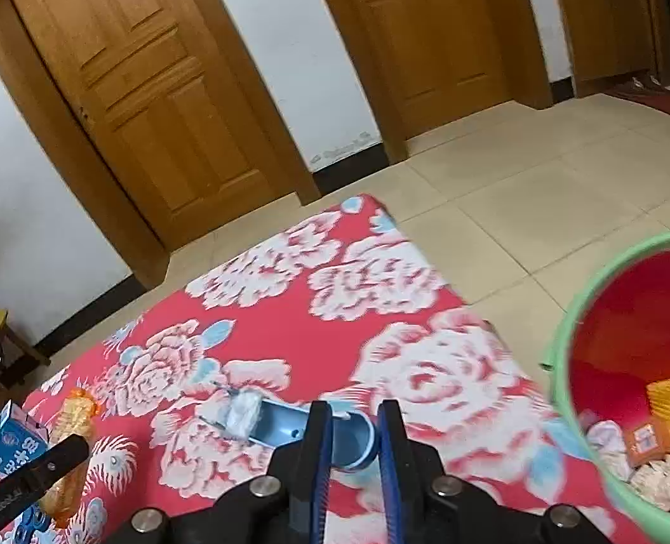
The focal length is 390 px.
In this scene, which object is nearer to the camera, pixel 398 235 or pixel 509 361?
pixel 509 361

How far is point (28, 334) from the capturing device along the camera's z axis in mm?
1771

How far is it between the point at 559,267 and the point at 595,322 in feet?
2.610

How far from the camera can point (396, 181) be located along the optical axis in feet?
5.360

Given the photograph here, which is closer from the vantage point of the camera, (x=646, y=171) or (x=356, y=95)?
(x=646, y=171)

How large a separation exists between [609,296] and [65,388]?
0.602m

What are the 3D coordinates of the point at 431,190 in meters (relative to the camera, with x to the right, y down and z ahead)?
(0.374, -0.327, 1.479)

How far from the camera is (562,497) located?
0.133 m

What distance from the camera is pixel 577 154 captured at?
130.8 centimetres

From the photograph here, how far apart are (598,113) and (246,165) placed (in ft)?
5.888

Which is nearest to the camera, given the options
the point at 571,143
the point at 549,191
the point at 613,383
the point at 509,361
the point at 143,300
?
the point at 509,361

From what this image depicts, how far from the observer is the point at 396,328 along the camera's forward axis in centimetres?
26.0

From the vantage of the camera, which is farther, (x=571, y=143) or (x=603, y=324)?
(x=571, y=143)

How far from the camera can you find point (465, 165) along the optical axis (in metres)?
1.521

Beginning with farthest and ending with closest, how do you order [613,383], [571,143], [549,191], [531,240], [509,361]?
[571,143] → [549,191] → [531,240] → [613,383] → [509,361]

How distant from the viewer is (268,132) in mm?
1579

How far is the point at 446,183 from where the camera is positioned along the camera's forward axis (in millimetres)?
1477

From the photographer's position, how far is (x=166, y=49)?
1455 mm

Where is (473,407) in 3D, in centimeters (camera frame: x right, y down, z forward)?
(7.4, 7.2, 19.1)

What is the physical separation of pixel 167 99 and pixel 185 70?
16.4 cm

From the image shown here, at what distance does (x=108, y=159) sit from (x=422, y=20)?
1697 mm

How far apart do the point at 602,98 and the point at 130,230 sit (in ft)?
8.528

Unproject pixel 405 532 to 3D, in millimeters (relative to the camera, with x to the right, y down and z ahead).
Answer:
(13, 49, 61)
